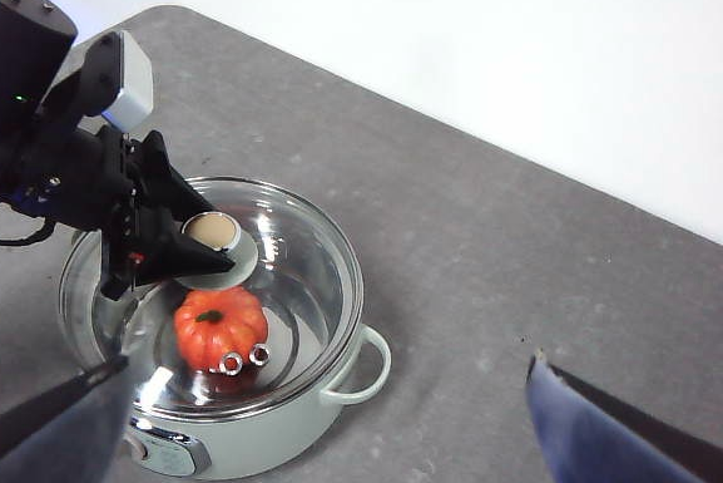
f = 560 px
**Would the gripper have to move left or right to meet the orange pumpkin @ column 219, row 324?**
left

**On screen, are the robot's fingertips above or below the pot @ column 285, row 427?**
above

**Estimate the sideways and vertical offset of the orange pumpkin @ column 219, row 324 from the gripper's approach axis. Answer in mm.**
94 millimetres left, 150 millimetres down

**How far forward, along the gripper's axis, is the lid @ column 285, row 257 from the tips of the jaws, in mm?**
401 millimetres

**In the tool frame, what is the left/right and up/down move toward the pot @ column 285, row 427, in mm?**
35 millimetres left, 201 millimetres down

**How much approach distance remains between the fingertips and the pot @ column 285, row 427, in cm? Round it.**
24 centimetres

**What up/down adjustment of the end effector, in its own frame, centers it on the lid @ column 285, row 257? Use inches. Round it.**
5 inches down

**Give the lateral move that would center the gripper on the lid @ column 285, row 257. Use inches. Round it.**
2 inches left

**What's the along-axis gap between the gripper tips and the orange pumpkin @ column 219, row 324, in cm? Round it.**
31 centimetres

